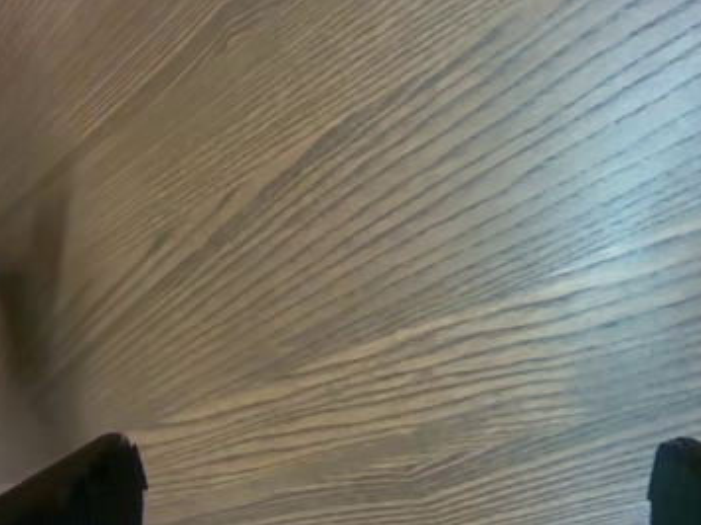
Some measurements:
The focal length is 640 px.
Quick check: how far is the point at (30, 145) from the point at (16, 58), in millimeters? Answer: ~68 mm
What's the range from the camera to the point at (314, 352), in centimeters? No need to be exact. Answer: ~39 cm
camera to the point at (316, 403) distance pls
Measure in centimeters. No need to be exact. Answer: ~40 cm
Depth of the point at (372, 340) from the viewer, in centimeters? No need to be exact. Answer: ~37 cm
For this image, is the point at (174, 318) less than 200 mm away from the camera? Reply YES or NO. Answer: NO
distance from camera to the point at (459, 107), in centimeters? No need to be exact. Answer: ~32 cm
